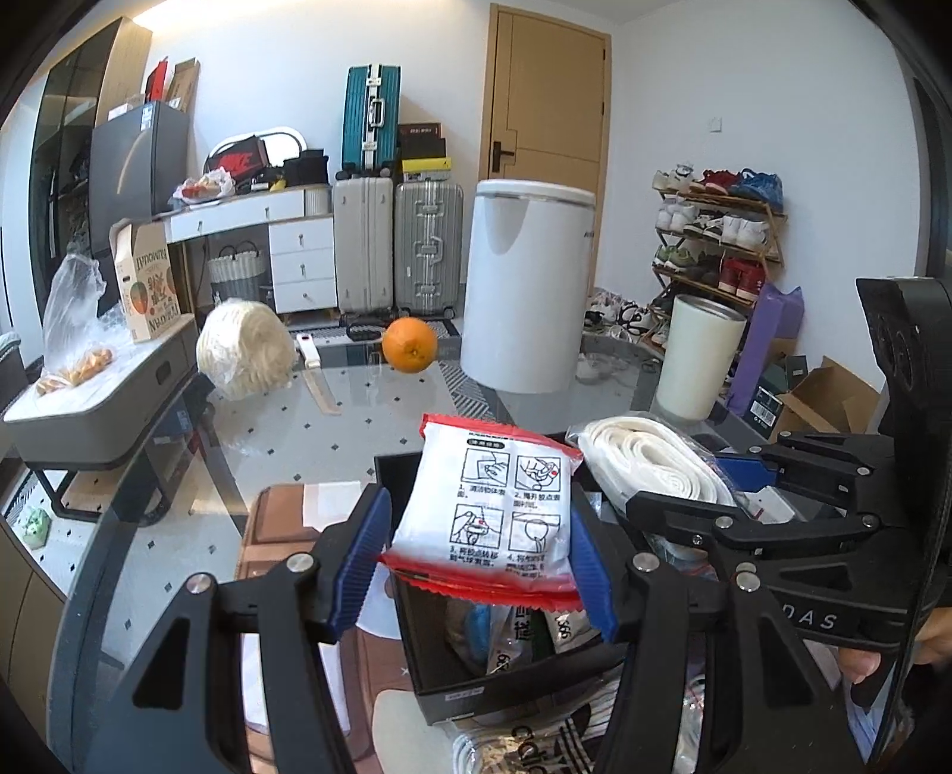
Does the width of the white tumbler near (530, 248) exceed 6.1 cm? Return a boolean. true
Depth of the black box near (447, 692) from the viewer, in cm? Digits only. 8.3
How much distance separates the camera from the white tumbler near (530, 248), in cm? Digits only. 33.2
